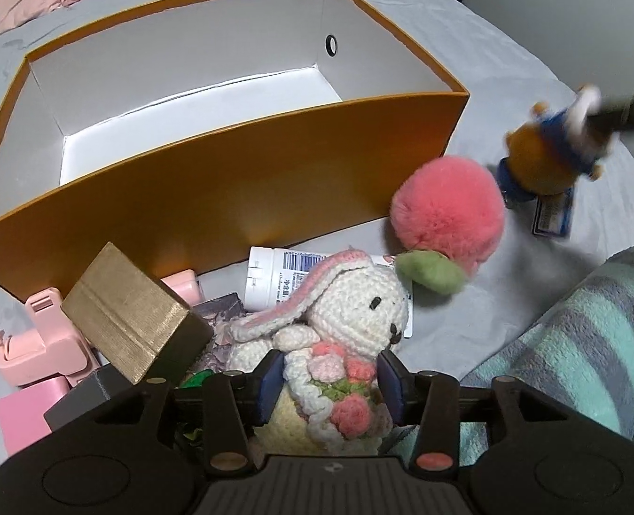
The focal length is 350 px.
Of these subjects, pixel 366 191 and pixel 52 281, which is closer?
pixel 52 281

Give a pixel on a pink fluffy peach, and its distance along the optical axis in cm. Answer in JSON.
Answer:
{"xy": [449, 211], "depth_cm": 19.9}

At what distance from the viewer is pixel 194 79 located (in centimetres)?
31.7

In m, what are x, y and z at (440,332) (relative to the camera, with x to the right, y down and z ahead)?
(0.090, 0.054, 0.241)

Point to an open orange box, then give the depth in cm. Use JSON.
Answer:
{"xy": [218, 169], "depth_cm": 16.3}

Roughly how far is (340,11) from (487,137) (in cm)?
21.3

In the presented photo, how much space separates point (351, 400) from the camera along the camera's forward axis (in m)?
0.130

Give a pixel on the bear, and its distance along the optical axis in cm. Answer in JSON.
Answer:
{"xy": [552, 150], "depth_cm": 21.6}

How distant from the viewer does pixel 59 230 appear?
0.142 metres

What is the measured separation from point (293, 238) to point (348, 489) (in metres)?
0.207

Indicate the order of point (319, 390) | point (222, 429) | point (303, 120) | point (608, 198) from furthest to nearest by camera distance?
point (608, 198) > point (303, 120) > point (319, 390) > point (222, 429)

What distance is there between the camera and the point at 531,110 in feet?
1.320

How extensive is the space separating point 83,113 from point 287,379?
340 millimetres

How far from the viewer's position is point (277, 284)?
219mm

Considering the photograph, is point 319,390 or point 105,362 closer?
point 319,390

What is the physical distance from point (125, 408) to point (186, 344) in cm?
8.9

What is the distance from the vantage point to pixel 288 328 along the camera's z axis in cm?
15.0

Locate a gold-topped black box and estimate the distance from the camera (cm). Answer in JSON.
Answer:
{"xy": [134, 315], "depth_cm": 14.5}

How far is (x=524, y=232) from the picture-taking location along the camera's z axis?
0.291m

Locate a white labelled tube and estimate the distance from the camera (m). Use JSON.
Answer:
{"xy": [284, 277], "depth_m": 0.221}

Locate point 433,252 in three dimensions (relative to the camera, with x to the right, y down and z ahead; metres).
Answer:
(0.074, -0.004, 0.216)

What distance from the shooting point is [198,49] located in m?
0.286

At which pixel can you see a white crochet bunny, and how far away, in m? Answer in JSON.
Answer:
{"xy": [355, 315], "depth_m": 0.147}
